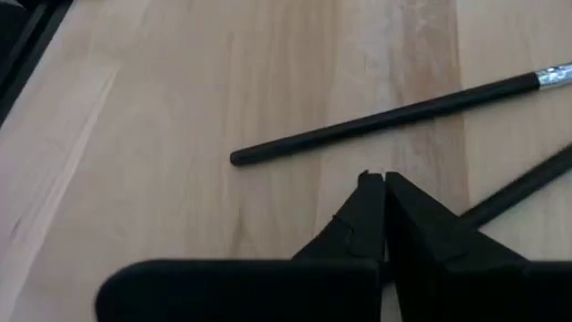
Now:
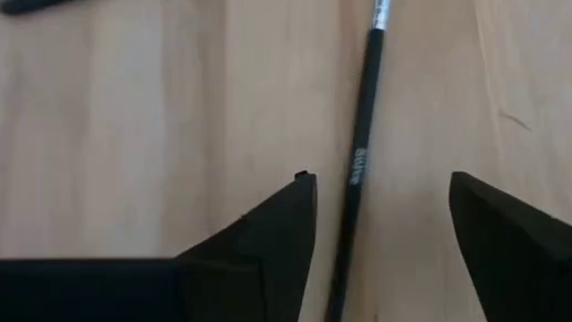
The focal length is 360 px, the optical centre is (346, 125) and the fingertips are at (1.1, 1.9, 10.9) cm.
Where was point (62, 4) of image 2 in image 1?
[289, 156]
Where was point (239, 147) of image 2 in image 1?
out of view
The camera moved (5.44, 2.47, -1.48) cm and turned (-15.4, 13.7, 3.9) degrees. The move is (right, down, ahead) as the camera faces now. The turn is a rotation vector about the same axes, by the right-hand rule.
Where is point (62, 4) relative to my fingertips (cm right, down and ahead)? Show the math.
Same point in image 1: (289, 156)
Lens distortion: small
Corrected for the turn = (289, 156) rotated by (15.4, -13.7, -3.9) degrees = (193, 64)
Shift in x = 193 − 62 = 131 px
Pixels from centre = 193 − 346 = -153 px
Depth = (focal length × move right − pixels from centre × move ahead) ÷ shift = (360 × 5.44 − (-153) × (-1.48)) ÷ 131 = (1958.4 − 226.44) ÷ 131 = 1731.96 ÷ 131 = 13.2 cm
Right of the camera ≈ -10.6 cm
Down from the camera ≈ -4.5 cm
From the fingertips = (right, down, depth) − fingertips = (-10.6, -4.5, 13.2) − (1.1, 1.9, 10.9) = (-11.7, -6.4, 2.3) cm
If I closed now, would that point be between the fingertips? no
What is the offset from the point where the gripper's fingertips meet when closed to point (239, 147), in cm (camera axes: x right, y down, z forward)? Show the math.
Same point in image 1: out of view, so can't triangulate
Estimated depth ≈ 12.3 cm
Right of the camera = (x − centre x) × depth ÷ focal length = (239 − 346) × 12.3 ÷ 360 = -3.7 cm
Down from the camera = (y − centre y) × depth ÷ focal length = (147 − 125) × 12.3 ÷ 360 = 0.8 cm
From the fingertips = (right, down, depth) − fingertips = (-3.7, 0.8, 12.3) − (1.1, 1.9, 10.9) = (-4.8, -1.1, 1.4) cm
If I closed now, would that point be between the fingertips? no
